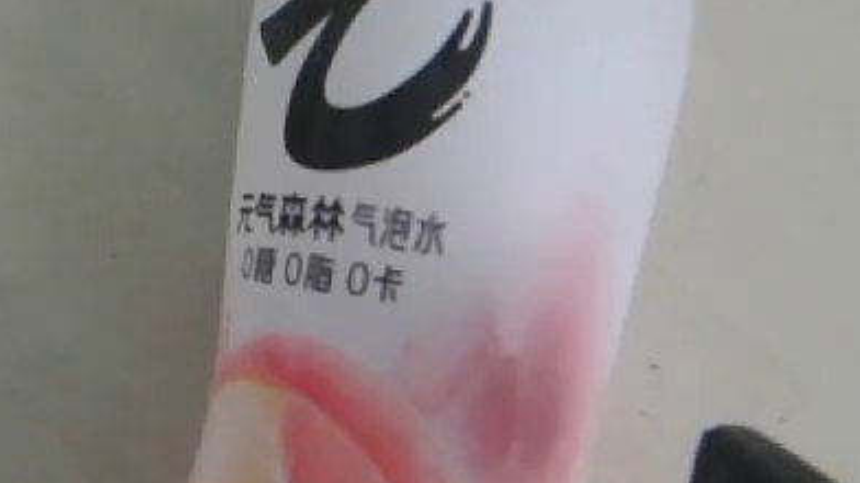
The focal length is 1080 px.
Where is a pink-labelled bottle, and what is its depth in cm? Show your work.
Pixel: (466, 73)
Endpoints: (228, 226), (632, 283)
Apparent size = √((632 − 228)² + (283 − 226)²) = 408 px
Physical size ≈ 5.6 cm
Depth = focal length × physical size / apparent size = 1080 × 5.6 / 408 = 14.8 cm
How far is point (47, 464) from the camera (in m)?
0.189
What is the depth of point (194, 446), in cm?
19.0
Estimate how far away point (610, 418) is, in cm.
19.3
